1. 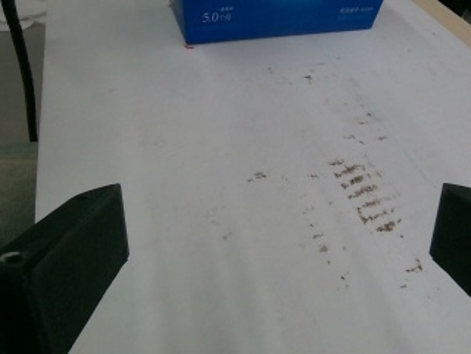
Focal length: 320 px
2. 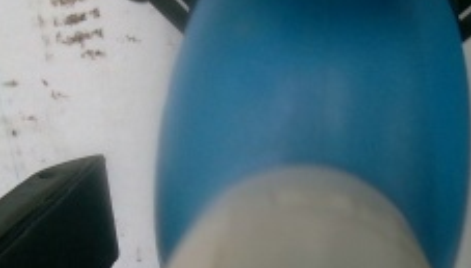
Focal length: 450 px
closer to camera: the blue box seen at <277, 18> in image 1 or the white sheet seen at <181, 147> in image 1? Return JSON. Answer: {"answer": "white sheet"}
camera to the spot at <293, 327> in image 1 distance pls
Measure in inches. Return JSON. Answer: {"answer_in": 7.4}
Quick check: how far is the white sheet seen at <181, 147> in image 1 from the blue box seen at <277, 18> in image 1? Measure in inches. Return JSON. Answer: {"answer_in": 8.0}
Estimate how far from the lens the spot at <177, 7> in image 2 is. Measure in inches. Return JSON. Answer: {"answer_in": 5.4}
